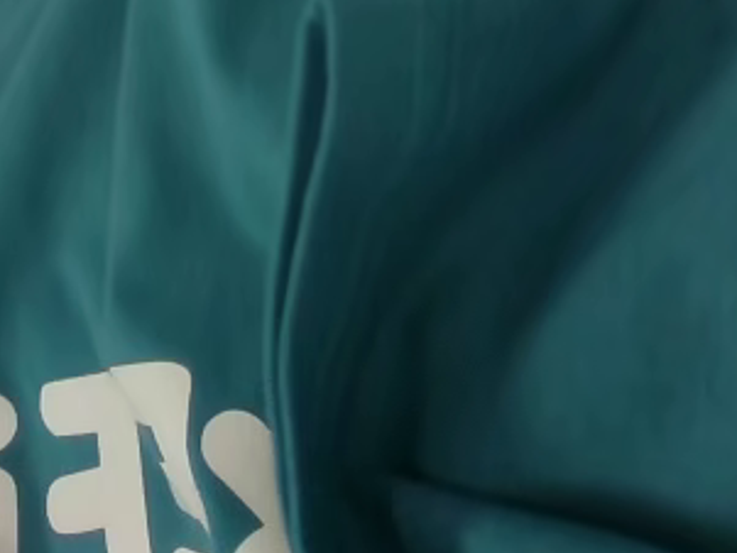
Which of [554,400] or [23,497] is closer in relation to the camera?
[554,400]

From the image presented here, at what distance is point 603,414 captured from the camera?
20.7cm

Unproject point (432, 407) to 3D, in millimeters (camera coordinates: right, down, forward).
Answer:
(9, 19, 222)

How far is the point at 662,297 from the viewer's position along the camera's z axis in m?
0.203

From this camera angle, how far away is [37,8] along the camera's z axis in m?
0.323

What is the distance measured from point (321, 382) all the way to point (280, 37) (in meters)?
0.084

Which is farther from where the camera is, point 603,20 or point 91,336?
point 91,336

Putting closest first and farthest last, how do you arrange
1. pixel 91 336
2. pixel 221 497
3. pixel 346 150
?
1. pixel 346 150
2. pixel 221 497
3. pixel 91 336

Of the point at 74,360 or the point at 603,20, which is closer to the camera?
the point at 603,20

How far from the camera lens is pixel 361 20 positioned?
18.7cm

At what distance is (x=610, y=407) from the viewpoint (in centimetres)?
20.7

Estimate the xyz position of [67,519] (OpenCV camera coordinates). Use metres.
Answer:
(-0.065, 0.053, 0.317)

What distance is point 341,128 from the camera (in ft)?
0.626

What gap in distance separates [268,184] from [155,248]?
32 mm

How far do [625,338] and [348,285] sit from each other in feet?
0.125

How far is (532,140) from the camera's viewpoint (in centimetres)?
21.2

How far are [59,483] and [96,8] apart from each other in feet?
0.336

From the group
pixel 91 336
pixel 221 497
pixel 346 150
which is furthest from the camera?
pixel 91 336

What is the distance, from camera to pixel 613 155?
211mm

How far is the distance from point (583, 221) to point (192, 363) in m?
0.092

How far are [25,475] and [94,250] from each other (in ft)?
0.182

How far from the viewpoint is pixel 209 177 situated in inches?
11.08

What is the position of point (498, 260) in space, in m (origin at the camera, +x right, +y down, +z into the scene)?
(0.019, -0.002, 0.217)
